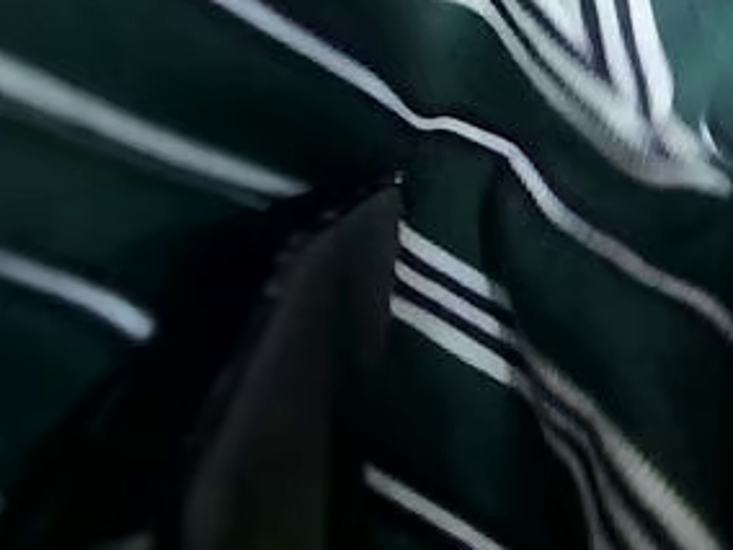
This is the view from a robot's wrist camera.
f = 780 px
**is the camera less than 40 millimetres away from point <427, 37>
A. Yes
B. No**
B.

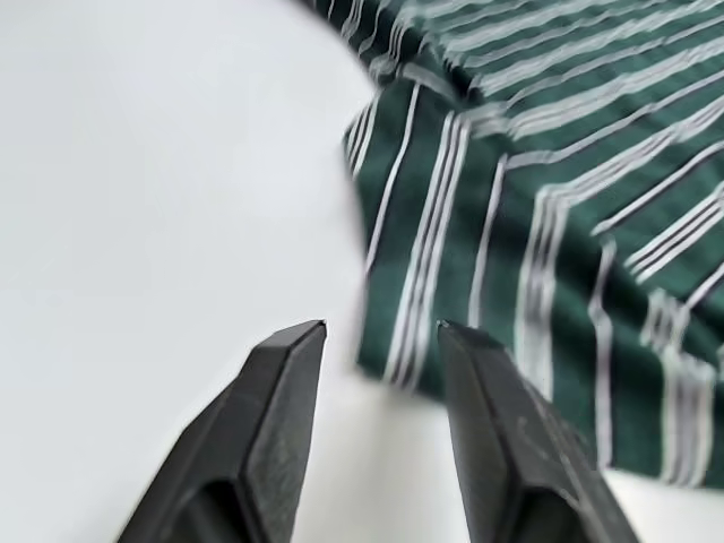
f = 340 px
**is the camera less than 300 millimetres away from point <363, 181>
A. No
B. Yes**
B.

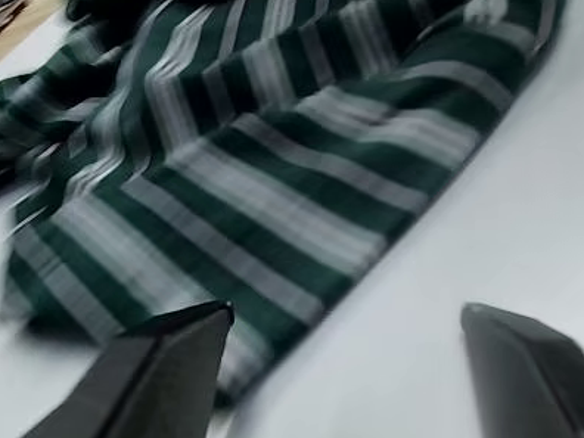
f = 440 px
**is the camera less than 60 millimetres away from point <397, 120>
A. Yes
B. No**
B.

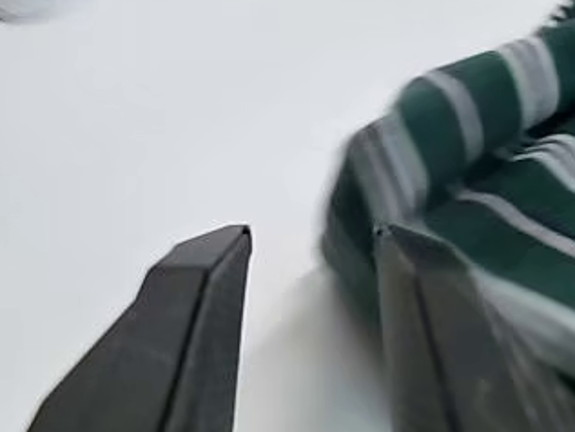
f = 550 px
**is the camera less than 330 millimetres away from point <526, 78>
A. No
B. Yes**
B.

